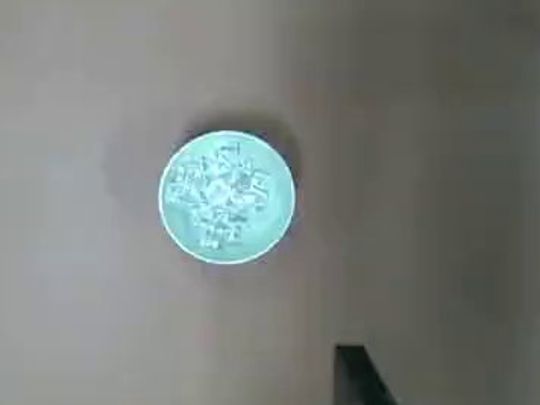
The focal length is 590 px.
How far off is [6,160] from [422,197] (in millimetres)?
450

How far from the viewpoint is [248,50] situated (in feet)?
1.990

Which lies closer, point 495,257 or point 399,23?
point 399,23

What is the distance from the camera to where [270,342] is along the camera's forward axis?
679mm

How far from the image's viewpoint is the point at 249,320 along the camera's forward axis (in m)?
0.670

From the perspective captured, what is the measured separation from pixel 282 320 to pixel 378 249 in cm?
13.2

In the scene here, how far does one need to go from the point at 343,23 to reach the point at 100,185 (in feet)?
1.009

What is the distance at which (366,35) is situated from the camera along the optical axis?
0.618 m

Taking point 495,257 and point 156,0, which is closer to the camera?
point 156,0

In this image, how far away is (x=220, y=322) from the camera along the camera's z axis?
0.667 metres

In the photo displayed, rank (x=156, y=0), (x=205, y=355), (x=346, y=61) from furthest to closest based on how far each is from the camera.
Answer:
(x=205, y=355)
(x=346, y=61)
(x=156, y=0)

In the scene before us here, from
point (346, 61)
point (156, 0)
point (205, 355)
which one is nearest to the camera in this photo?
point (156, 0)

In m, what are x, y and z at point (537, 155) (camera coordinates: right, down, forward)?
(0.285, -0.052, 0.668)

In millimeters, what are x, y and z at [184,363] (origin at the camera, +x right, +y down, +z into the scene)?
(-98, 182, 673)

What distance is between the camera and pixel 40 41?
0.578 metres

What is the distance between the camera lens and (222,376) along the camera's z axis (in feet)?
2.235

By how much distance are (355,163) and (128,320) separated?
0.305 meters

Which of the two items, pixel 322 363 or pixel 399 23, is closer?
pixel 399 23

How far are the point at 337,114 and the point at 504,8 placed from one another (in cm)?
20.3

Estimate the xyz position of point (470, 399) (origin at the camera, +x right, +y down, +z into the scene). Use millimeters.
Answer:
(227, 224, 719)

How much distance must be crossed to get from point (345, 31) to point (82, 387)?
1.607 feet

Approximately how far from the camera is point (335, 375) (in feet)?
0.480

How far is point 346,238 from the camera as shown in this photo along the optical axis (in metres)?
0.663
